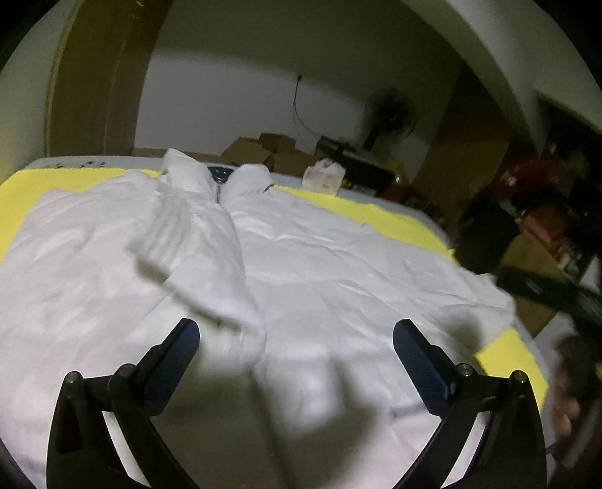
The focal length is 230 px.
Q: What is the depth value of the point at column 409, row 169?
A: 2.100 m, roughly.
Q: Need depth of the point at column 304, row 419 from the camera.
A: It's about 0.131 m away.
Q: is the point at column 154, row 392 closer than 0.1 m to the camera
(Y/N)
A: Y
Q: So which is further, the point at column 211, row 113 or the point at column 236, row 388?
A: the point at column 211, row 113
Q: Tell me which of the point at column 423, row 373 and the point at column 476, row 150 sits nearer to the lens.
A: Looks like the point at column 423, row 373.
